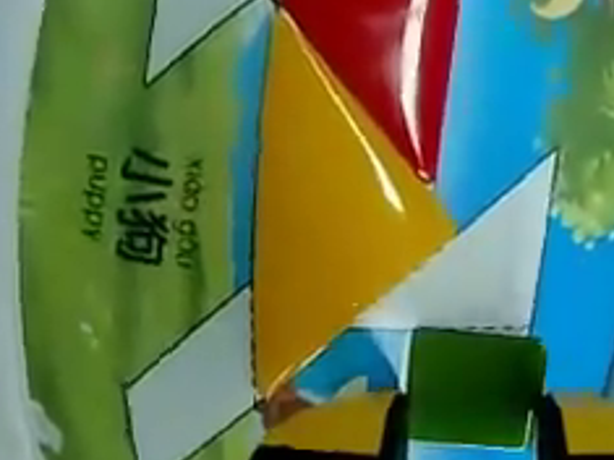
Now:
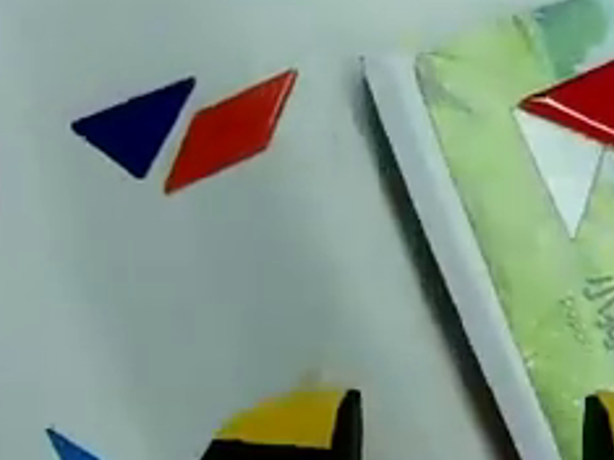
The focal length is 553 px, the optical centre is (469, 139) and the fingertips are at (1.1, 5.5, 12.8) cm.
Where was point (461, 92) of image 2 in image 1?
out of view
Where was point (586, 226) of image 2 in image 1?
[172, 77]
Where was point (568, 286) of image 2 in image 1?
[108, 140]
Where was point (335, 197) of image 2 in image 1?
out of view
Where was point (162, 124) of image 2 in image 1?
out of view
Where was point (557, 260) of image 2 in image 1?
[114, 97]
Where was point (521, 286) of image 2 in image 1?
[58, 103]
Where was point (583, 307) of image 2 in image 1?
[114, 181]
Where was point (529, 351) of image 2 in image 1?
[29, 194]
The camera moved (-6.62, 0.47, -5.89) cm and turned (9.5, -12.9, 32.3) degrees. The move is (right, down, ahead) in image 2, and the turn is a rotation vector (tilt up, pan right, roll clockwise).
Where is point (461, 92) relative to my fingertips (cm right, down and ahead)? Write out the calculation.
Same point in image 1: out of view, so can't triangulate
Depth by eye ≈ 17.2 cm
Right of the camera = (x − centre x) × depth ÷ focal length = (461 − 469) × 17.2 ÷ 553 = -0.2 cm
Down from the camera = (y − centre y) × depth ÷ focal length = (92 − 139) × 17.2 ÷ 553 = -1.5 cm
Offset = (right, down, depth) − fingertips = (-0.2, -1.5, 17.2) − (1.1, 5.5, 12.8) = (-1.3, -7.0, 4.4) cm
Would the fingertips close on that exact spot? no
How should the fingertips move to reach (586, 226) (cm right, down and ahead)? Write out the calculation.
Same point in image 1: (172, 77)
Lens distortion: too large to triangulate
Depth by eye ≈ 16.8 cm
Right of the camera = (x − centre x) × depth ÷ focal length = (586 − 469) × 16.8 ÷ 553 = 3.6 cm
Down from the camera = (y − centre y) × depth ÷ focal length = (226 − 139) × 16.8 ÷ 553 = 2.6 cm
Offset = (right, down, depth) − fingertips = (3.6, 2.6, 16.8) − (1.1, 5.5, 12.8) = (2.5, -2.9, 4.0) cm
Would the fingertips close on that exact spot? no
